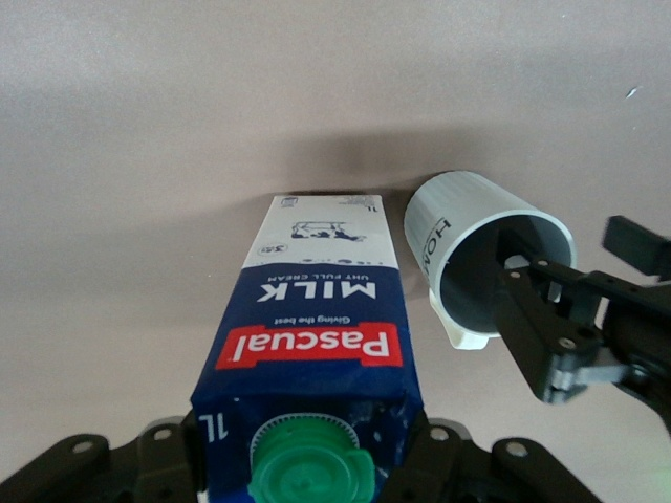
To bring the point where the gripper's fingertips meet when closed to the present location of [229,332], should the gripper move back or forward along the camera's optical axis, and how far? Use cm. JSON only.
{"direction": "back", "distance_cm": 2.5}

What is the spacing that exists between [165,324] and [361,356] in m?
0.26

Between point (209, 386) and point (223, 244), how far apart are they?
0.21 m

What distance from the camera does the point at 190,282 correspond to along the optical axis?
1.066 ft

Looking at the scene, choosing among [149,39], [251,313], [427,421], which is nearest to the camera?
[427,421]

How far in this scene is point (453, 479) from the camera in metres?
0.09

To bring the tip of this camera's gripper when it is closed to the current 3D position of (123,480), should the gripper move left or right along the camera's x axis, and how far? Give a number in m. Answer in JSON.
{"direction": "left", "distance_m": 0.045}

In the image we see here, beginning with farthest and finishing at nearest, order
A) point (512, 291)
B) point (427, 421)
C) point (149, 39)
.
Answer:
1. point (149, 39)
2. point (512, 291)
3. point (427, 421)

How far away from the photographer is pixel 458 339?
0.854 ft

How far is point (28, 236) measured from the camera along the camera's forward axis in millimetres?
299

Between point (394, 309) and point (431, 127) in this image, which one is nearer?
point (394, 309)

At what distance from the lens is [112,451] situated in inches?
4.45

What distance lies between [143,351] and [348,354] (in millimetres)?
287

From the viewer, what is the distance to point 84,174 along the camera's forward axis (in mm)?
283

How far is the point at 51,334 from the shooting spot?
1.107 ft

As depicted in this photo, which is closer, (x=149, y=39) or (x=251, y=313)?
(x=251, y=313)

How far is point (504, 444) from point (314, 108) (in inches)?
9.17

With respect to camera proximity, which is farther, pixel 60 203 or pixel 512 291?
pixel 60 203

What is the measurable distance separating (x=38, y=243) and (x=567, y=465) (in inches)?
22.49

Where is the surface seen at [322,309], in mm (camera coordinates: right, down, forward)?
(-6, 20, 152)

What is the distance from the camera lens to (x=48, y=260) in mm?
309

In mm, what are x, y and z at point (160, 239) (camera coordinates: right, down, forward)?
(-135, -13, 308)

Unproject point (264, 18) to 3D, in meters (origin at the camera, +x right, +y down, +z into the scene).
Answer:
(-0.046, -0.147, 0.250)

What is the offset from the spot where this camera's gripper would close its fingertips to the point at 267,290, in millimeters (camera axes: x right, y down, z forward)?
(-18, -48, 1)

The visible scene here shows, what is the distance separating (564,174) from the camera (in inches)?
12.12

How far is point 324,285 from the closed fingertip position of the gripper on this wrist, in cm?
5.0

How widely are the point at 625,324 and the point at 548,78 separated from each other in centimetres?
18.5
